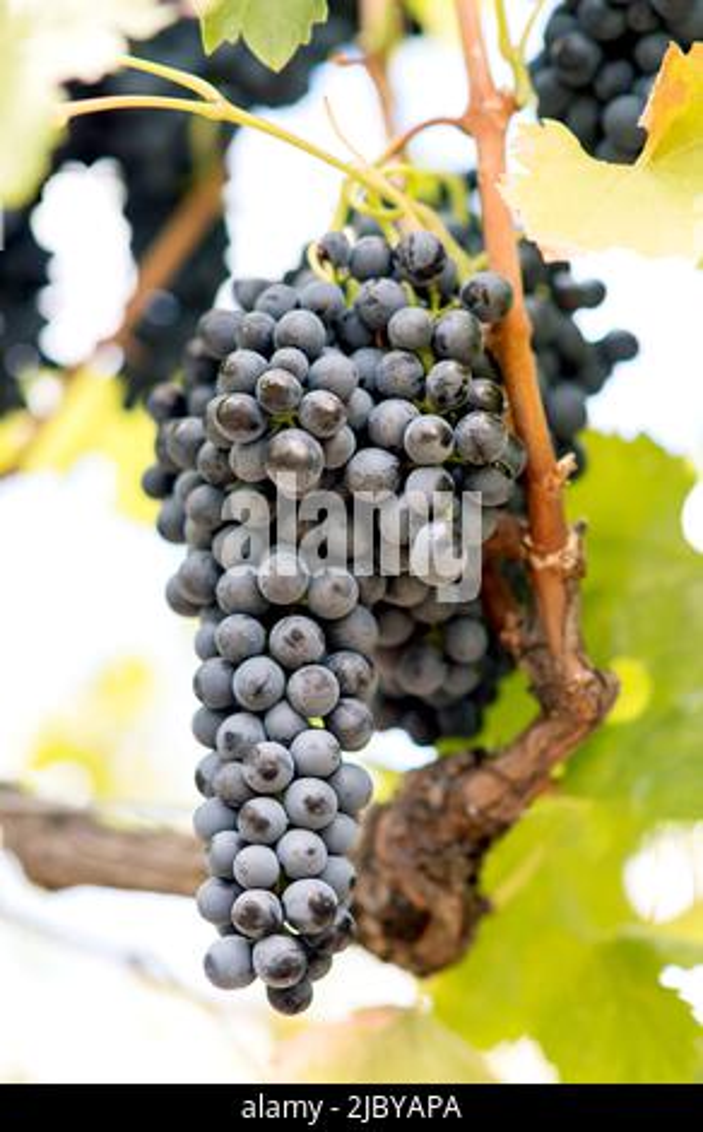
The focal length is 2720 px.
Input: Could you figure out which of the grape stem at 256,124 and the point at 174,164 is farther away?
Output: the point at 174,164
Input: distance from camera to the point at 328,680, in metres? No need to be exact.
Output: The camera is 0.60 metres from the point at 328,680.
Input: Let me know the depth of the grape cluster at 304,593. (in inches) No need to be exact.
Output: Depth: 24 inches.
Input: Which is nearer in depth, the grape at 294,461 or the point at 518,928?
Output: The grape at 294,461 sits closer.
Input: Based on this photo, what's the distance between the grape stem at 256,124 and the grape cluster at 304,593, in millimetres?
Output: Approximately 110 millimetres.
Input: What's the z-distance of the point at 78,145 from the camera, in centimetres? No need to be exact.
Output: It's 87 centimetres away.
